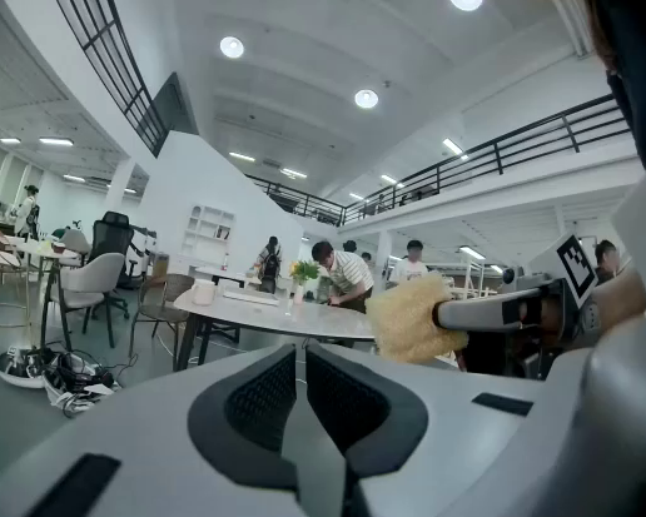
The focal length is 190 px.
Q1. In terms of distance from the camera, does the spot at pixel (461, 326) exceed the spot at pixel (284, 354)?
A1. Yes

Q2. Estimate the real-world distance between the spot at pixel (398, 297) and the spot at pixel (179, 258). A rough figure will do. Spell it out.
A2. Four thousand two hundred fifty-nine millimetres

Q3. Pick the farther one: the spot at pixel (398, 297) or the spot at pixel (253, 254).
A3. The spot at pixel (253, 254)

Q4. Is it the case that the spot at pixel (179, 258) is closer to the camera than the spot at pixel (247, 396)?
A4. No

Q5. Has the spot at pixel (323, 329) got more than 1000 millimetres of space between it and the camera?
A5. No

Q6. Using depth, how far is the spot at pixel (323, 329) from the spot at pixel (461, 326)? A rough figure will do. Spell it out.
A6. Six hundred fifty-four millimetres

